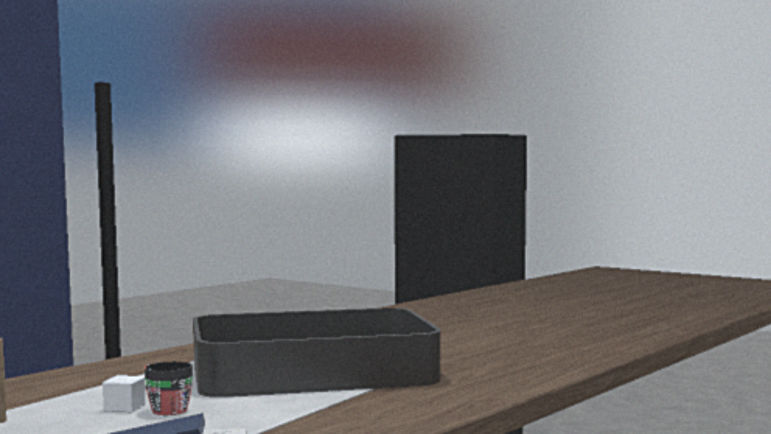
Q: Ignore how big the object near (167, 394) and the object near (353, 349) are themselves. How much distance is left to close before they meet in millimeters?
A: 41
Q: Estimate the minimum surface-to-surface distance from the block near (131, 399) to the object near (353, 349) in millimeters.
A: 64
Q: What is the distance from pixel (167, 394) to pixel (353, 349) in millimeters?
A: 207
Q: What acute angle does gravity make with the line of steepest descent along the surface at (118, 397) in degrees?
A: 0
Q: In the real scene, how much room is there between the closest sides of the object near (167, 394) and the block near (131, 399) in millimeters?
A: 11
